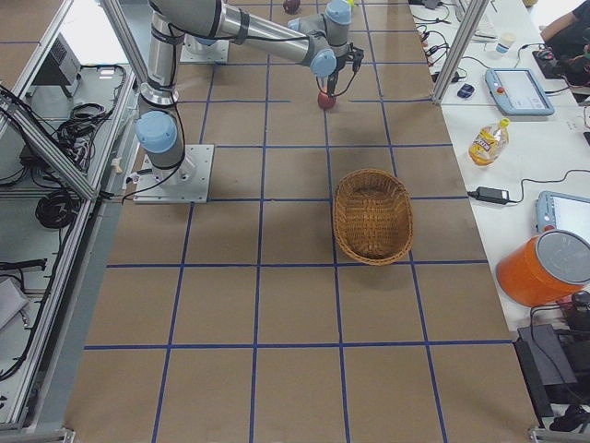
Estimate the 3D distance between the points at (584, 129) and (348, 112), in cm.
100.4
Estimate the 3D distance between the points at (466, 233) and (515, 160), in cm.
49.3
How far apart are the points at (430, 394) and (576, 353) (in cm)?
41.3
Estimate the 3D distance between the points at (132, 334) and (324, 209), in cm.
69.4
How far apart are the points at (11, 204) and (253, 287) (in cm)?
177.7
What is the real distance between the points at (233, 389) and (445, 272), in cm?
69.9
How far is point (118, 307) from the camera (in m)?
1.00
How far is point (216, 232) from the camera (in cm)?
112.0
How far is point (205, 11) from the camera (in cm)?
76.3
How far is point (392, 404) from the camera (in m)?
0.87
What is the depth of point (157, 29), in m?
0.91
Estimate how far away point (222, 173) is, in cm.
123.8
